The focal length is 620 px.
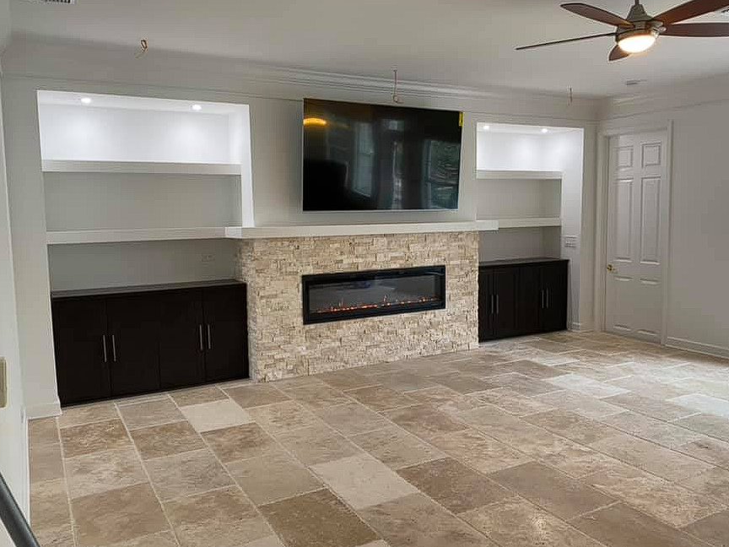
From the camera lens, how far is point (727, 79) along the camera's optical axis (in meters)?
6.01

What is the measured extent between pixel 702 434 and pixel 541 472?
1404 mm

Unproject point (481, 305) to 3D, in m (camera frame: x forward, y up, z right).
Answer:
(7.14, -0.37, 1.35)

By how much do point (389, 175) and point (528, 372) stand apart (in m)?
2.36

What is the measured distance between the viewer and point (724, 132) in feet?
20.1

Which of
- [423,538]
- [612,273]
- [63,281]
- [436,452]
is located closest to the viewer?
[423,538]

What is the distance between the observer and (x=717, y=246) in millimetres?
6253

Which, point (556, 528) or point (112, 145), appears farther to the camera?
point (112, 145)

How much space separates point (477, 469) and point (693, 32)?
9.32ft

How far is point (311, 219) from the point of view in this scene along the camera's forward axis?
6.04 m

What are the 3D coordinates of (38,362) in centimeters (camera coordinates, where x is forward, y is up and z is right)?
(486, -69, -253)

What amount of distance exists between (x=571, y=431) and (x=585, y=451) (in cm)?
35

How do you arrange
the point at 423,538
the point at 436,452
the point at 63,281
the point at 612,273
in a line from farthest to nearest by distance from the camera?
the point at 612,273, the point at 63,281, the point at 436,452, the point at 423,538

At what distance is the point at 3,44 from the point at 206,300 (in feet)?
8.14

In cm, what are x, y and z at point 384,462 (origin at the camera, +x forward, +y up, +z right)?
(390, -119, 13)

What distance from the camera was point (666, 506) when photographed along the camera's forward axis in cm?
326

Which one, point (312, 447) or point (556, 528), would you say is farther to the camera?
point (312, 447)

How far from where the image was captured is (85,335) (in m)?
5.10

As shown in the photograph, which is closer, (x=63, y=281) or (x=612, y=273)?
(x=63, y=281)

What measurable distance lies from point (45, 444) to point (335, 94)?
3.85 m

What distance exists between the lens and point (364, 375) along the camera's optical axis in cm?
592

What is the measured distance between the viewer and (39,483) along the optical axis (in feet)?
12.1

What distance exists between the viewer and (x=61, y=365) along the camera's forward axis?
5.04 metres
